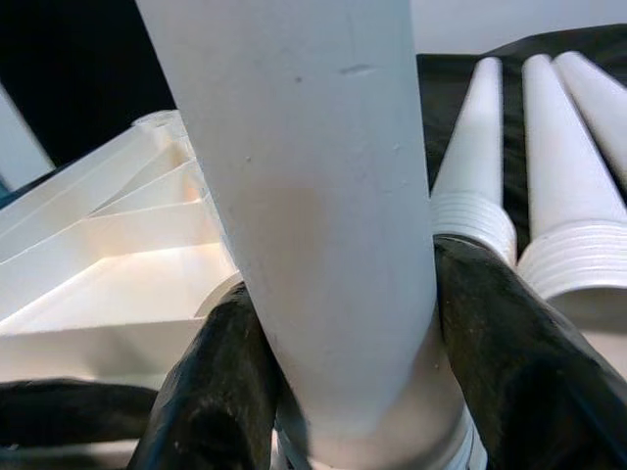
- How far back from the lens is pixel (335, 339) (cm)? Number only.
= 6.6
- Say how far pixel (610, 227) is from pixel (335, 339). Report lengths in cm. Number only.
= 11.3
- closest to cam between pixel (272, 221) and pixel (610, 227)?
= pixel (272, 221)
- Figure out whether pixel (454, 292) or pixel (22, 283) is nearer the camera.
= pixel (454, 292)
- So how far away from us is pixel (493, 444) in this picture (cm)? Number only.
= 6.4
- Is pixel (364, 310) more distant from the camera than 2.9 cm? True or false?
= True
